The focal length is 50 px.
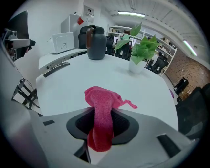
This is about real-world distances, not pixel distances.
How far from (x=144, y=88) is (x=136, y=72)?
4.14 inches

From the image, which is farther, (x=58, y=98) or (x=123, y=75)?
(x=123, y=75)

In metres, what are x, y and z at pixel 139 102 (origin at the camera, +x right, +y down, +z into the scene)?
(0.119, 0.063, 0.135)

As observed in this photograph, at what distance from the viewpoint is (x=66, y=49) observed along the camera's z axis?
0.515 m

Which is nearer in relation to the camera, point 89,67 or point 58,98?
point 58,98

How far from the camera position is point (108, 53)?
6.805 ft

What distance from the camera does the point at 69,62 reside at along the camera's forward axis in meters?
0.295

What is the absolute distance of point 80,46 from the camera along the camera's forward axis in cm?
91.2

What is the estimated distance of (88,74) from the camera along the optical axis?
21.3 centimetres

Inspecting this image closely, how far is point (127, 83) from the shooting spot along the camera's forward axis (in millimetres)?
193

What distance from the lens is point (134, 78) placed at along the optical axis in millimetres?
223

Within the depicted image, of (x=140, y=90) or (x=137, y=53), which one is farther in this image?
(x=137, y=53)

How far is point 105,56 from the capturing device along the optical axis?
0.430 m

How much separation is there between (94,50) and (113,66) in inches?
6.02

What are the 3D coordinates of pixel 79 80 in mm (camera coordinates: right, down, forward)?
(-94, -11, 183)

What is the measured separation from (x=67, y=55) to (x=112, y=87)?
1.812ft

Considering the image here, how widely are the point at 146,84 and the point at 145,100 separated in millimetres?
105
